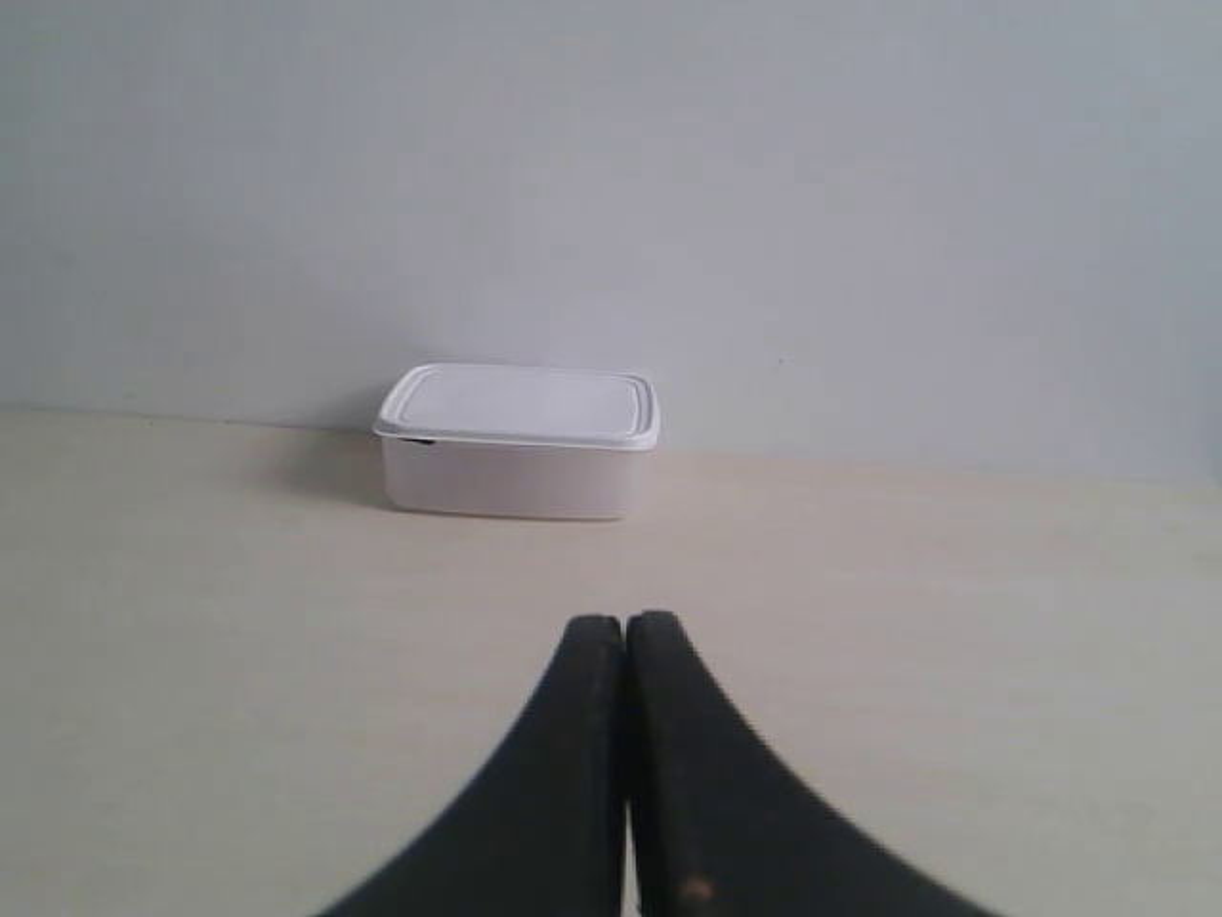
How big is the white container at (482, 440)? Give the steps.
True span ≈ 17.7 cm
Edges: (378, 433), (652, 450)
Span in the image = sqrt((652 - 378)^2 + (450 - 433)^2) = 275 px
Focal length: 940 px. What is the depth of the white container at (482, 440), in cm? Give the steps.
Depth = focal length * true span / span in the image = 940 * 17.7 / 275 = 60.5 cm
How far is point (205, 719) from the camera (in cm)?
43.9
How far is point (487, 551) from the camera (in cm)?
59.3
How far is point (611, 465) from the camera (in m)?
0.61
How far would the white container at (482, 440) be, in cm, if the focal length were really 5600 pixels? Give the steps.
Depth = focal length * true span / span in the image = 5600 * 17.7 / 275 = 360.4 cm
